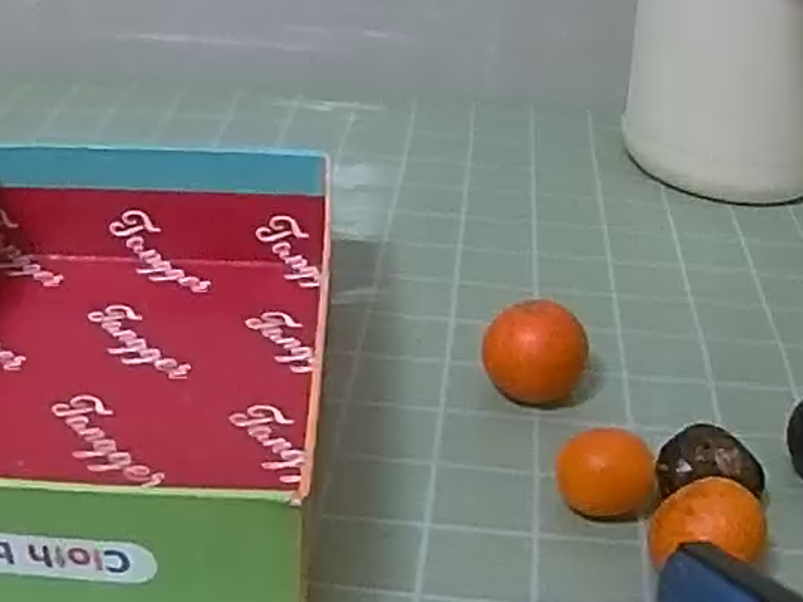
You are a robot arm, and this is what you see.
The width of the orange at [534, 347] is 41 mm.
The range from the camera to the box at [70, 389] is 428 mm.
